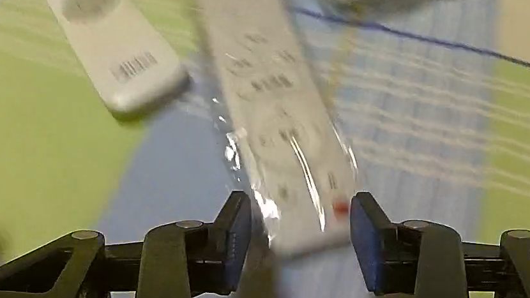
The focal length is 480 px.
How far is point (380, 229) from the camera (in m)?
0.104
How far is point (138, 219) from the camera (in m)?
0.173
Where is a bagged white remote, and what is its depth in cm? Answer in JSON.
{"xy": [300, 167], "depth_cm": 17.9}
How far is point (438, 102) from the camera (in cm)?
20.8
